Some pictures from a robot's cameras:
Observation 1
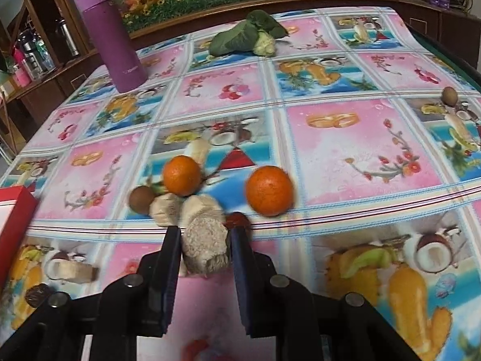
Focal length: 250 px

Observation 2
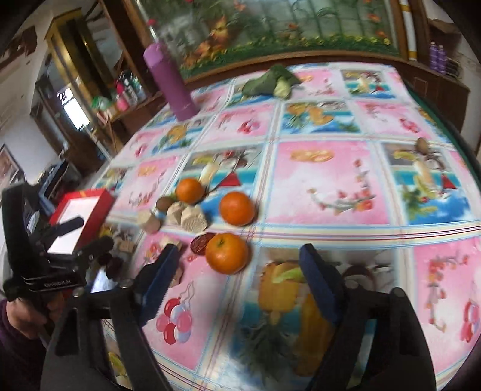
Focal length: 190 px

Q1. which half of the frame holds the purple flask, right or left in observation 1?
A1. left

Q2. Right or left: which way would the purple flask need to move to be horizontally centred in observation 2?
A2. right

